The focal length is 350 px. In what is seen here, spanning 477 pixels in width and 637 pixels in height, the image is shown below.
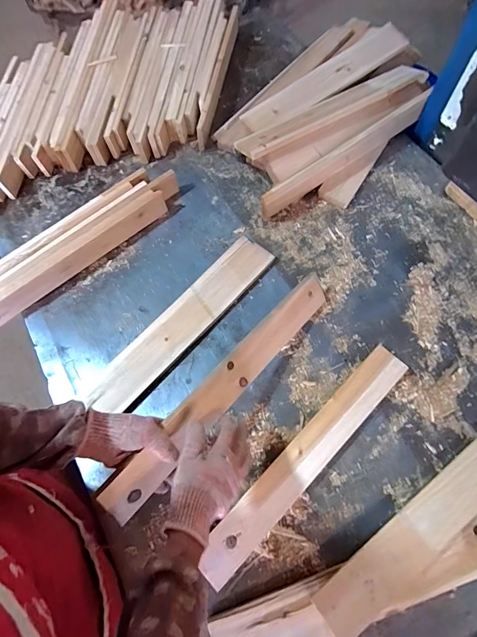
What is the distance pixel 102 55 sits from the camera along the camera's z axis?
0.94 m

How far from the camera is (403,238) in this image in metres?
0.76

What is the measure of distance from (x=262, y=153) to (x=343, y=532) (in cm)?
70.4

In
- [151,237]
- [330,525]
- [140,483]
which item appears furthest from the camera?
[151,237]

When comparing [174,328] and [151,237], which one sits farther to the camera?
[151,237]

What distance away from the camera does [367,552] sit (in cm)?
53.5

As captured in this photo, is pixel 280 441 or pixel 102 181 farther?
pixel 102 181

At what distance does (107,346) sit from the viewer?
71.1 centimetres

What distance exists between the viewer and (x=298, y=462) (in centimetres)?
59.4

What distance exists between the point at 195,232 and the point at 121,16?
70.4cm

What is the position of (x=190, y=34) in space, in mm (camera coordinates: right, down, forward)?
(-129, -767, 948)

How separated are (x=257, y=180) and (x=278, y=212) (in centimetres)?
10.8

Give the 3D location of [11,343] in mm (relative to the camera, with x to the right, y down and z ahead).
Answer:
(-963, 106, 1493)

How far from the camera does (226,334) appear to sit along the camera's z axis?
709mm

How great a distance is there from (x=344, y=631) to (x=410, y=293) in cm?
56.9

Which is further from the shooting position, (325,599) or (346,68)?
(346,68)

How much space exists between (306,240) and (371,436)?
41.8cm

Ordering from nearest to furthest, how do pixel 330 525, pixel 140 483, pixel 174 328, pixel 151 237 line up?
pixel 140 483 < pixel 330 525 < pixel 174 328 < pixel 151 237

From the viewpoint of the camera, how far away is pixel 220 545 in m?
0.55

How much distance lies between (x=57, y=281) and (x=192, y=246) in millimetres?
296

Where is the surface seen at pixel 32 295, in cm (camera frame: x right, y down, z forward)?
(-42.7, -4.8, 72.7)

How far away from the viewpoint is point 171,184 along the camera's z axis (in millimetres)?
795

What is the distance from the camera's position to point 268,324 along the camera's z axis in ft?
2.04
